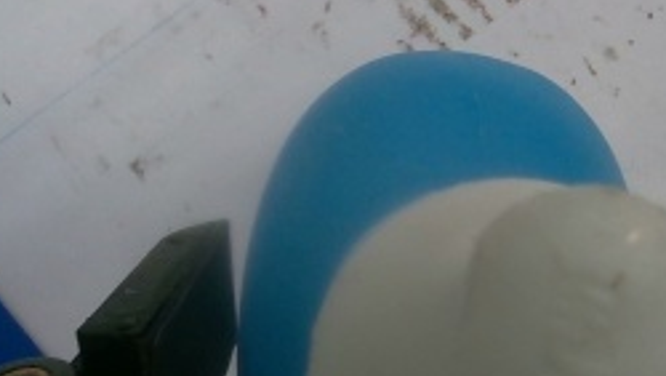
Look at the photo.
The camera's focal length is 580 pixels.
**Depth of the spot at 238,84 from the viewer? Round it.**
approximately 23 centimeters

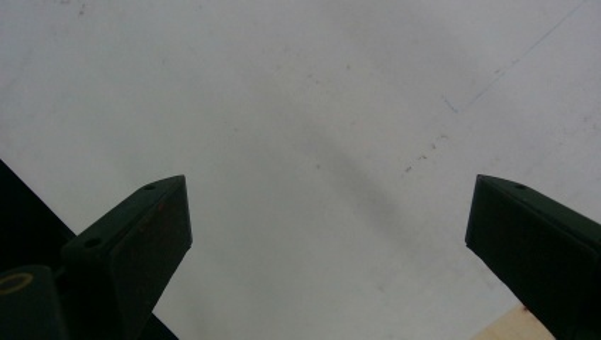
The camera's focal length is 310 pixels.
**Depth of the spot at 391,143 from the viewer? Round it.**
approximately 19 centimeters

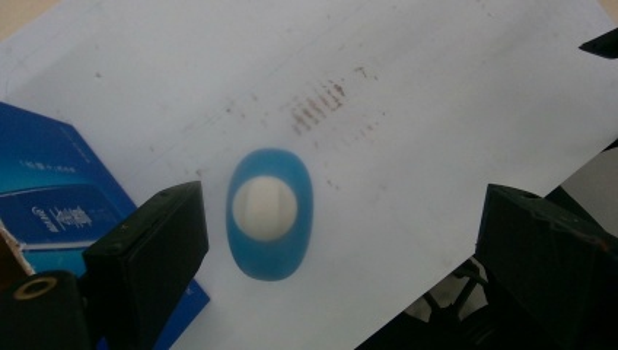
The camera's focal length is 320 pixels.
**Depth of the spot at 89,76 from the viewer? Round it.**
approximately 35 centimeters

